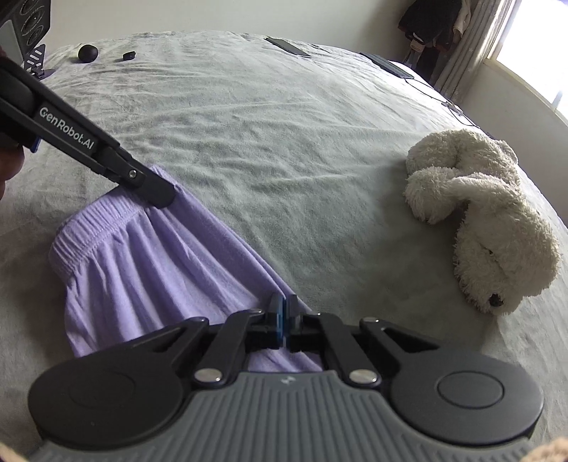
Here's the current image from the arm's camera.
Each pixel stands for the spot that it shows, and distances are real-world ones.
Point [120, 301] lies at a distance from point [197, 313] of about 4.2 cm.
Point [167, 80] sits 33.4 cm from the camera.
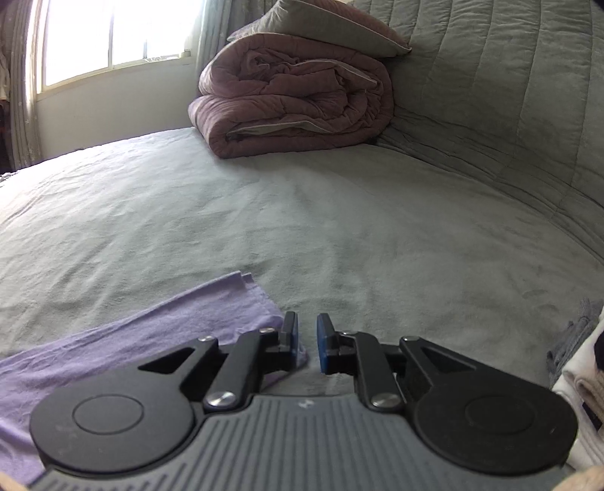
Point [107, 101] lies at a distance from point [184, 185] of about 197.9 cm.
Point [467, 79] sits 46.7 cm from the camera.
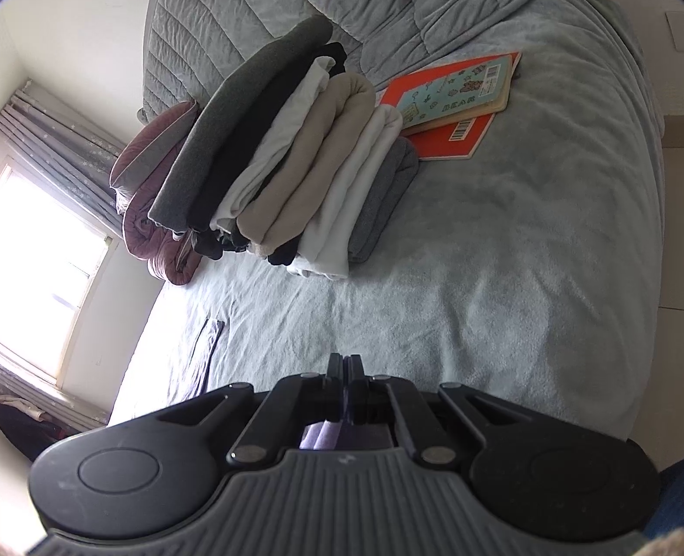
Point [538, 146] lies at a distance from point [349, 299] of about 19.9 cm.
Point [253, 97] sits 23.5 cm from the camera.
